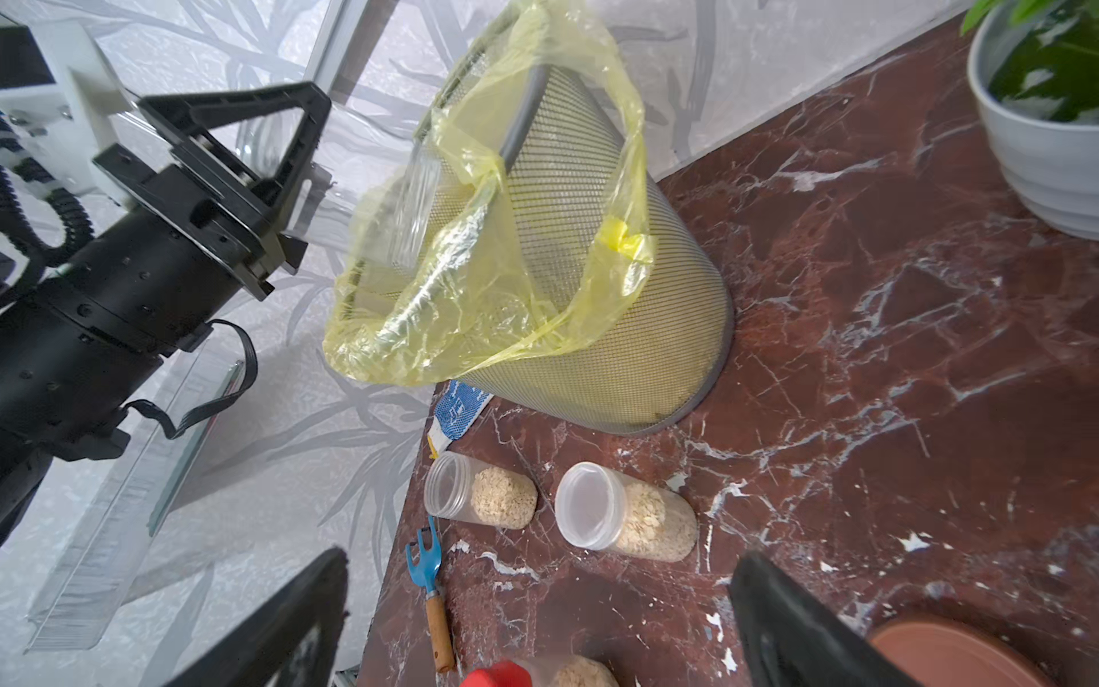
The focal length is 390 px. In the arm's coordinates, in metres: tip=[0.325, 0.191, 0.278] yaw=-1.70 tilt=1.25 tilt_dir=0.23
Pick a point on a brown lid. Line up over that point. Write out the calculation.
Brown lid: at (952, 656)
Where the gripper would land: (852, 619)
Offset right in the picture ≈ 0.040 m
Offset up in the picture ≈ -0.017 m
Picture right, in the arm's axes = (cos(yaw), sin(yaw)) = (cos(-1.70), sin(-1.70)) = (-0.129, -0.992)
Picture up, in the arm's axes = (-sin(yaw), cos(yaw)) = (0.992, -0.129)
Move = offset right · picture right + offset up · picture up = 0.040 · (-0.129, -0.992) + (-0.017) · (0.992, -0.129) = (-0.022, -0.037) m
Goal = tip + move = (0.325, 0.191) + (-0.022, -0.037) = (0.303, 0.154) m
Length of the move = √((-0.022)² + (-0.037)²) = 0.043 m
Already lined up (within 0.02 m)? 0.043 ≥ 0.02, so no
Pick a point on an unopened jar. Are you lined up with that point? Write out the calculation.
Unopened jar: at (616, 513)
Where the gripper would land: (852, 619)
Offset right in the picture ≈ -0.087 m
Offset up in the picture ≈ 0.053 m
Picture right, in the arm's axes = (cos(yaw), sin(yaw)) = (cos(-1.70), sin(-1.70)) = (-0.129, -0.992)
Picture up, in the arm's axes = (-sin(yaw), cos(yaw)) = (0.992, -0.129)
Move = offset right · picture right + offset up · picture up = -0.087 · (-0.129, -0.992) + 0.053 · (0.992, -0.129) = (0.064, 0.079) m
Goal = tip + move = (0.325, 0.191) + (0.064, 0.079) = (0.389, 0.270) m
Length of the move = √(0.064² + 0.079²) = 0.102 m
Lined up (within 0.02 m)? 0.102 ≥ 0.02, so no
